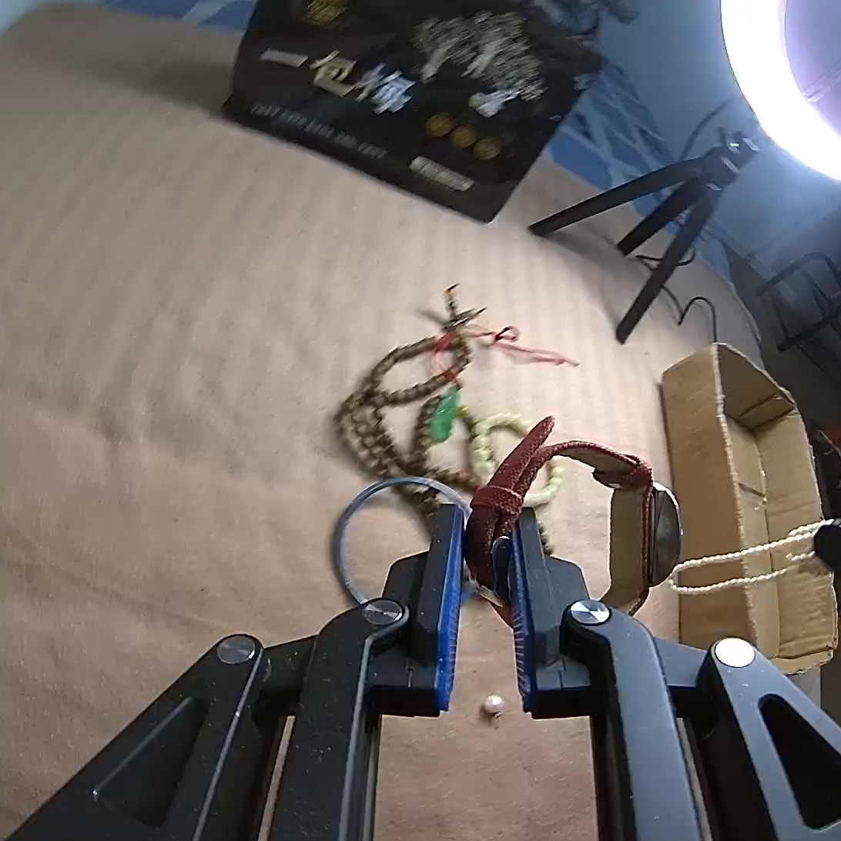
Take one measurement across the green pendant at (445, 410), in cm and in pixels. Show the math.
Real size ≈ 3.2 cm
Endpoints: (436, 443), (452, 386)
Size in pixels = √((452 - 436)² + (443 - 386)²) = 59 px
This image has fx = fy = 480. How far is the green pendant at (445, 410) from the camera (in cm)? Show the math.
Distance from the camera = focal length × real size / size in pixels = 480 × 3.2 / 59 = 26.0 cm
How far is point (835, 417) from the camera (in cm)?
180.9
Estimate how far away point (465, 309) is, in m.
0.308
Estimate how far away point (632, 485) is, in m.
0.128
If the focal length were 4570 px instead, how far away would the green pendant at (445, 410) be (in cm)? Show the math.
Distance from the camera = focal length × real size / size in pixels = 4570 × 3.2 / 59 = 247.9 cm
